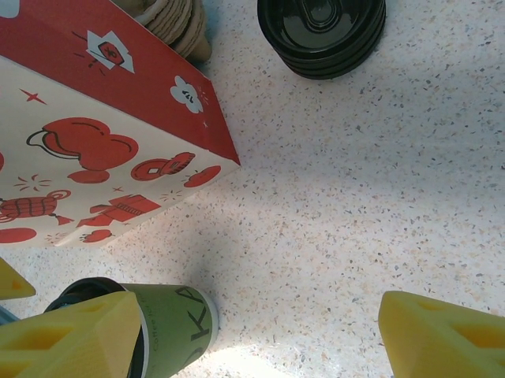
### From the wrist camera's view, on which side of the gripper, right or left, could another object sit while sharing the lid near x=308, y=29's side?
right

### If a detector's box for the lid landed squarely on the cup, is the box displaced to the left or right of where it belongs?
left

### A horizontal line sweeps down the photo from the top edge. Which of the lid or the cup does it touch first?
the lid

